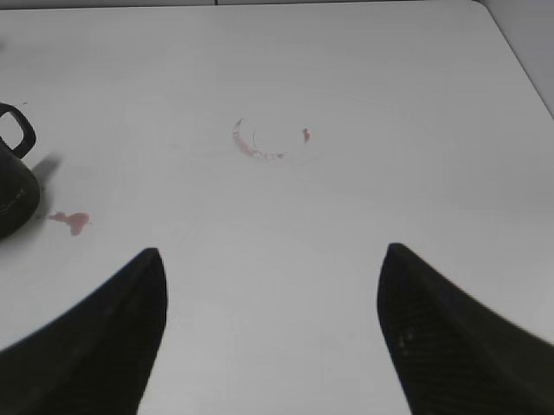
How far laterally do the gripper fingers have to travel to be aligned with the mug? -> About 217 mm to the left.
Along the approach direction, how far is the mug past the fingertips? -> 247 mm along the approach axis.
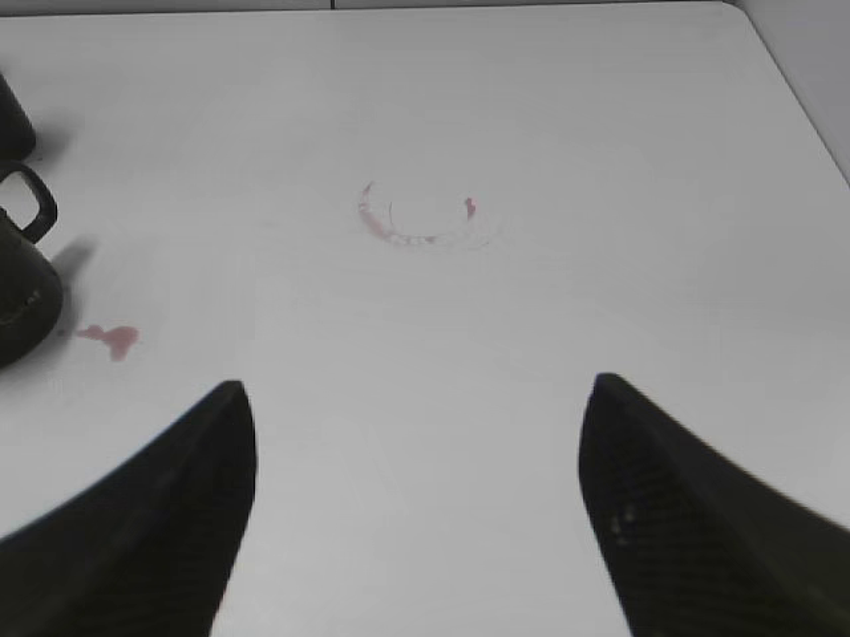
How far laterally do the gripper fingers have to travel to be aligned with the mug near (31, 284)? -> About 216 mm to the left.
Along the approach direction, how far is the mug near (31, 284) past the fingertips? -> 247 mm along the approach axis.
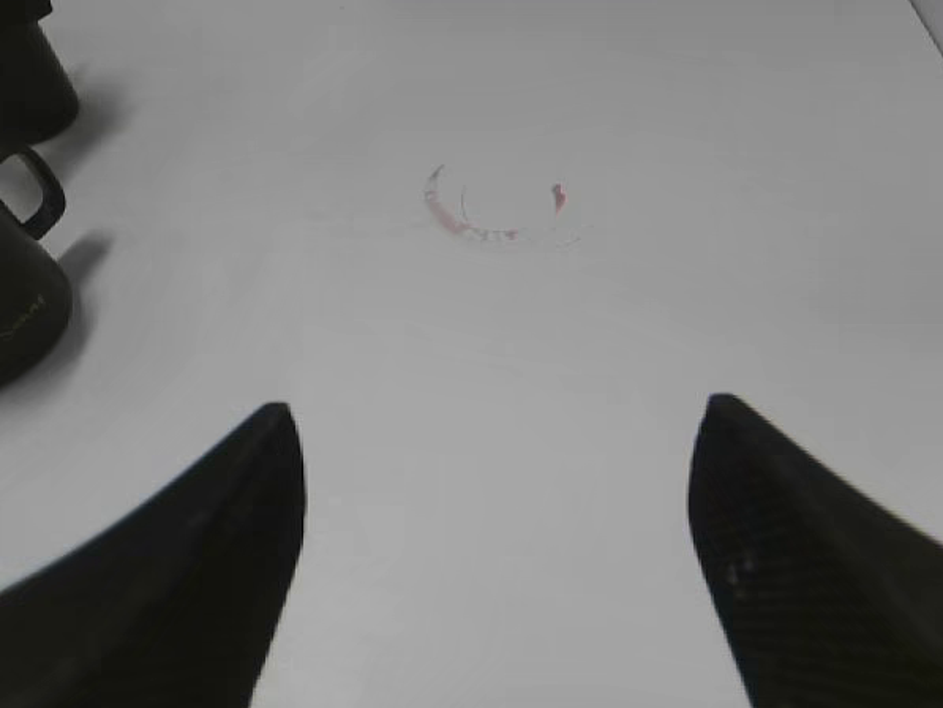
How far laterally do the gripper fingers have to travel to be aligned with the mug near (37, 297)? -> About 217 mm to the left.
Along the approach direction, how far is the mug near (37, 297) past the fingertips? -> 246 mm along the approach axis.
